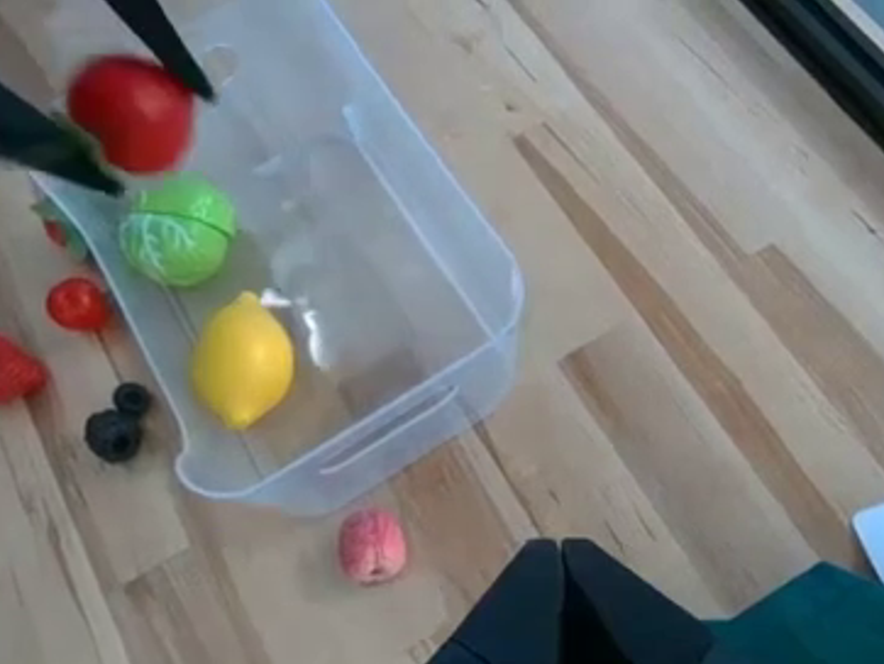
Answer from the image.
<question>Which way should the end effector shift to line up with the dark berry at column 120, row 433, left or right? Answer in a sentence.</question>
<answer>In this image, the dark berry at column 120, row 433 sits on the gripper's left.</answer>
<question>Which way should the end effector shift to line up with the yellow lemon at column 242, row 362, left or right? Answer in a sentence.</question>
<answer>In this image, the yellow lemon at column 242, row 362 sits on the gripper's left.</answer>
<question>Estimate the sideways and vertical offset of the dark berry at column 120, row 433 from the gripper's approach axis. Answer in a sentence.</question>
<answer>To center the dark berry at column 120, row 433 on the tool axis, the gripper moves 176 mm to the left and 69 mm down.</answer>
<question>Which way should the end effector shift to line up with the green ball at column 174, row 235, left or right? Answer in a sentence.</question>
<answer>In this image, the green ball at column 174, row 235 sits on the gripper's left.</answer>
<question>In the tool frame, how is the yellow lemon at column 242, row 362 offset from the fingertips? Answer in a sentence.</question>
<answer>Using the gripper's own axes, the move from the fingertips to the yellow lemon at column 242, row 362 is 115 mm to the left, 33 mm down and 233 mm forward.</answer>
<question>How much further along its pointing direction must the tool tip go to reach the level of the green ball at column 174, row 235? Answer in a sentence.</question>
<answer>The forward distance from the fingertips along the gripper's pointing direction to the green ball at column 174, row 235 is 278 mm.</answer>
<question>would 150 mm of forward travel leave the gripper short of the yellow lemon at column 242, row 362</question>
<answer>yes</answer>
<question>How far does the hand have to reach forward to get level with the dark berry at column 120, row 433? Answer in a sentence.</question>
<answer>The axial distance from the jaws to the dark berry at column 120, row 433 is 241 mm.</answer>
